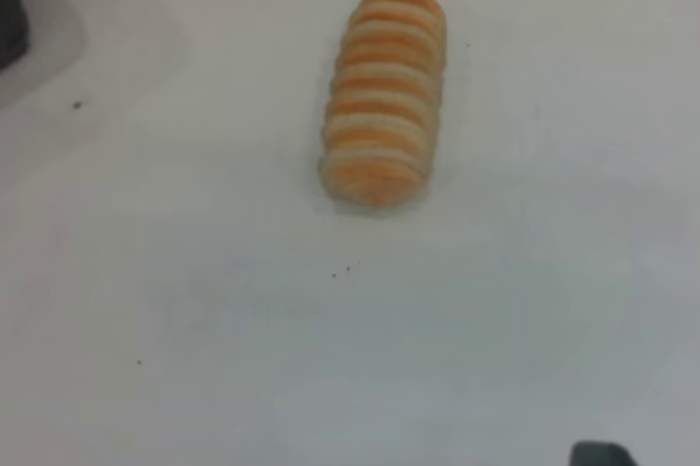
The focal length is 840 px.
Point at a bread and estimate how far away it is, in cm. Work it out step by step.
Location: (382, 114)
Edges: (333, 90), (438, 103)
Size in the image = sqrt((438 - 333)^2 + (103 - 90)^2) = 106 px
Physical size: about 6.1 cm
Depth = focal length * physical size / size in the image = 840 * 6.1 / 106 = 48.3 cm
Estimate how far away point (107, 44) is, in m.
0.535
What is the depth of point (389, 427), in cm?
43.2
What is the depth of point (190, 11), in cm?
54.9
